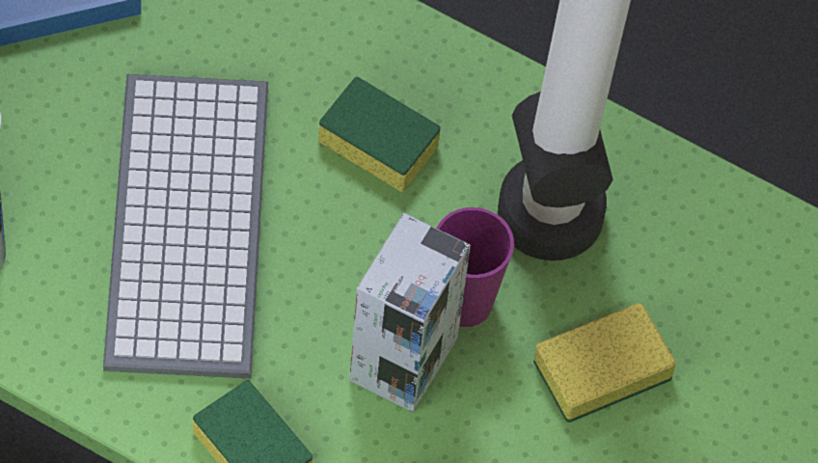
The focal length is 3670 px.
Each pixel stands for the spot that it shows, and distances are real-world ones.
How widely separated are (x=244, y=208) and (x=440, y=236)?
253 millimetres

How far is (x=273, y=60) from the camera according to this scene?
3391mm

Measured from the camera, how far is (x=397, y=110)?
10.925ft

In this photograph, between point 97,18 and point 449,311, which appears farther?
point 97,18

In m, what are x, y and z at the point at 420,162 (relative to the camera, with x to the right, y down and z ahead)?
(0.010, -0.062, 3.325)

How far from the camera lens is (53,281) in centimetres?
326.7

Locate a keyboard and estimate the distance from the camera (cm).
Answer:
(187, 227), 328.5 cm

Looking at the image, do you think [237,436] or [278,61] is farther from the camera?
[278,61]

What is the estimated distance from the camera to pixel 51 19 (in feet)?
11.06

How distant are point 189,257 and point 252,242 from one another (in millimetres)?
58

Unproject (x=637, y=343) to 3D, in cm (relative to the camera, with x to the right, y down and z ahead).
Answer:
(20.1, 9.9, 322.9)

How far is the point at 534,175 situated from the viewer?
3.18 meters

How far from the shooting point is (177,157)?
130.54 inches

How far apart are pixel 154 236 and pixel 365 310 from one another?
0.851ft

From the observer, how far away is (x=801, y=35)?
4.27 meters

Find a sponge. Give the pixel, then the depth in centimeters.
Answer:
(604,362), 321.9 centimeters

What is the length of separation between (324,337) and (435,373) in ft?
0.34

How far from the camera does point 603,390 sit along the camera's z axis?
3205mm
